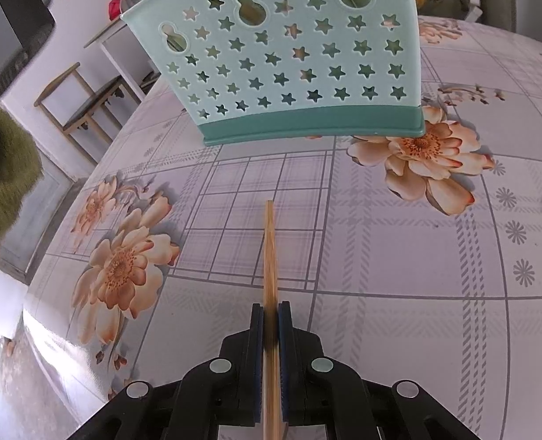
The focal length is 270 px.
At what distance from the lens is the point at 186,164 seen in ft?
0.765

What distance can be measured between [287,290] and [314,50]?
14.0 centimetres

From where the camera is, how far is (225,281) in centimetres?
14.7

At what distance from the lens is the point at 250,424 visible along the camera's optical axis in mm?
58

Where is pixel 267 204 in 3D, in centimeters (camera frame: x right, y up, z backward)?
(-0.2, 0.9, -16.8)

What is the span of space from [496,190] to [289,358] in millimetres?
152

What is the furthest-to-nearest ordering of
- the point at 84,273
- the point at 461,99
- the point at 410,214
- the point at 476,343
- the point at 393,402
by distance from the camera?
the point at 84,273 > the point at 461,99 > the point at 410,214 > the point at 476,343 > the point at 393,402

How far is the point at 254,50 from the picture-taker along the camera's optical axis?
14.9 centimetres

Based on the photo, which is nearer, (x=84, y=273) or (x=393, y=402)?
(x=393, y=402)

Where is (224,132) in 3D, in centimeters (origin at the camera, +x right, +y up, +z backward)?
(-3.9, 7.5, -22.0)

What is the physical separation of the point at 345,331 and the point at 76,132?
1855 millimetres

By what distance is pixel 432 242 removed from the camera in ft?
0.391

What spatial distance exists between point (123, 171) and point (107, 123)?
1.685m

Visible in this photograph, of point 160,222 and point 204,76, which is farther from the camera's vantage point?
point 160,222

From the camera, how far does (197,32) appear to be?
0.143 meters

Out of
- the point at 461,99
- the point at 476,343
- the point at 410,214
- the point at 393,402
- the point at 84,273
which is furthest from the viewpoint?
the point at 84,273

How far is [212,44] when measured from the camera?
151mm

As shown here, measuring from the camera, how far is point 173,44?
0.506 feet

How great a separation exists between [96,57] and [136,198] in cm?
191.6

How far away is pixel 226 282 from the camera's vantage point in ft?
0.482

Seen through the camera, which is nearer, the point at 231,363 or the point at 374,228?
the point at 231,363

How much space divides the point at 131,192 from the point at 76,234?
92mm

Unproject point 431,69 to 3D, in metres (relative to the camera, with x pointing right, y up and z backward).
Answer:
(0.163, 0.162, -0.212)
